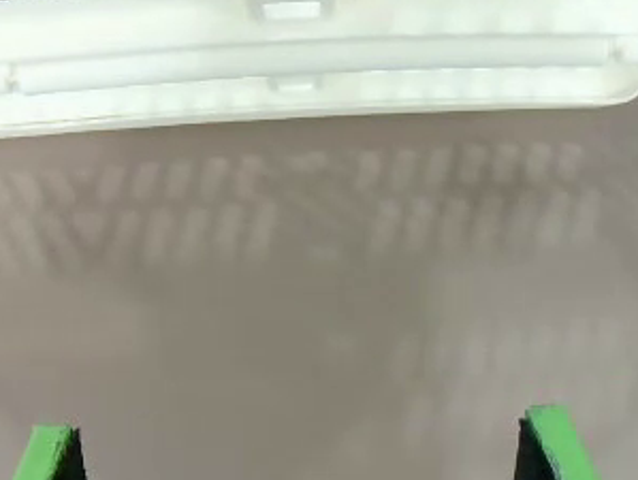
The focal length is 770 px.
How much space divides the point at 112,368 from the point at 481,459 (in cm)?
12.6

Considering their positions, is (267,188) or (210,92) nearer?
(210,92)

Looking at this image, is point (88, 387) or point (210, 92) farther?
point (88, 387)

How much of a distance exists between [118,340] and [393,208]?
99 millimetres

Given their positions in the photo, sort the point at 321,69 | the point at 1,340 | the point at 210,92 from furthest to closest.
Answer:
the point at 1,340, the point at 210,92, the point at 321,69

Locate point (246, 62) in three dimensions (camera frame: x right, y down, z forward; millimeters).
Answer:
(-15, -37, 157)

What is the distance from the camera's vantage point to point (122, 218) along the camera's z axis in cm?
24.7

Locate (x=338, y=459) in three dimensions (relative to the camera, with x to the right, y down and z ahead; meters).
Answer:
(0.006, 0.072, 0.248)

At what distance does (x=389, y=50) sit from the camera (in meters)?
0.156

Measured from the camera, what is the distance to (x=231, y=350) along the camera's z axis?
248 millimetres

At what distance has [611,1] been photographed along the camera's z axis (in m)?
0.145

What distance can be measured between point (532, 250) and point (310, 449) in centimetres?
9.7

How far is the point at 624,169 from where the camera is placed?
0.816 ft

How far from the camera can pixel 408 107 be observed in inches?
9.47

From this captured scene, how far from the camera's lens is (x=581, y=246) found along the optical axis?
0.816 feet

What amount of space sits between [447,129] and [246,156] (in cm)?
6.6

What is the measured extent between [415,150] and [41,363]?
143 mm

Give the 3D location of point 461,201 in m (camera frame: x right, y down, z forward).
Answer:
(0.046, -0.012, 0.248)

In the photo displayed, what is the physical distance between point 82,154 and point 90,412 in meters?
0.086

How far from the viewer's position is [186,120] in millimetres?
243

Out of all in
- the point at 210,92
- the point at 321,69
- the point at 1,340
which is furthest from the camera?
the point at 1,340

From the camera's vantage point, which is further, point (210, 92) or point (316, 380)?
point (316, 380)

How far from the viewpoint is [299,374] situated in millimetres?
248
